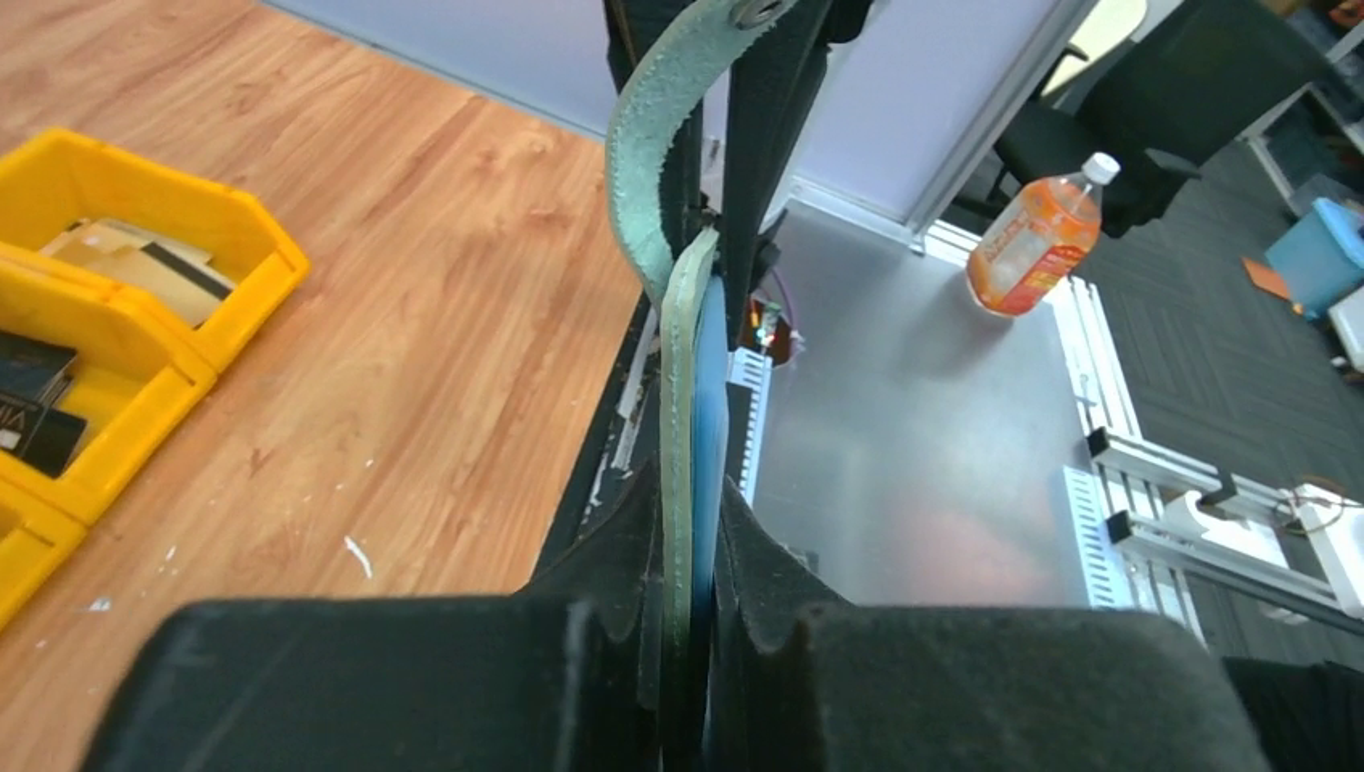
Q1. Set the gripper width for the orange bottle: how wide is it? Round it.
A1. About 10 cm.

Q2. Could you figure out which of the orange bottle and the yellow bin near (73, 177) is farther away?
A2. The orange bottle.

